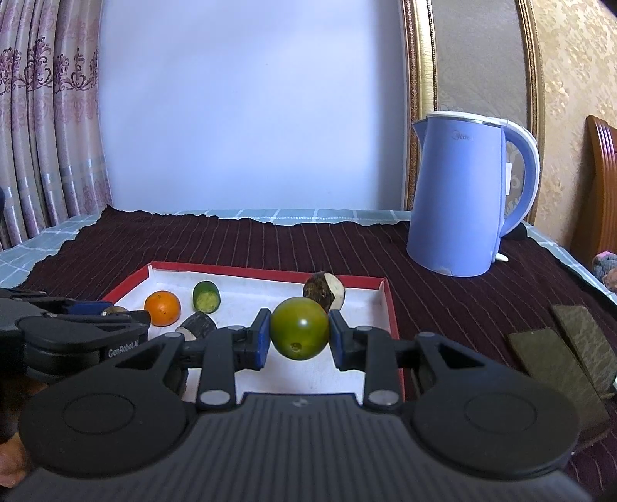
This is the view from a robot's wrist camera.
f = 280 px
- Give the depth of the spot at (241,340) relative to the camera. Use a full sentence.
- Relative to the camera, the spot at (241,340) sits at a depth of 9.7 cm.
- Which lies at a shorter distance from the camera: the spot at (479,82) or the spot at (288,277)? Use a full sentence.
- When the spot at (479,82) and the spot at (288,277) are compared by distance to the camera, the closer is the spot at (288,277).
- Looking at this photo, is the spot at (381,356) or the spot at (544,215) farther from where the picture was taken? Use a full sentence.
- Comparing the spot at (381,356) with the spot at (544,215), the object at greater depth is the spot at (544,215).
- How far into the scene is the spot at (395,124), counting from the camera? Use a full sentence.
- The camera is separated from the spot at (395,124) by 73.0 cm.
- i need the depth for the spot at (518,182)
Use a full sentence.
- The depth of the spot at (518,182) is 60.2 cm.
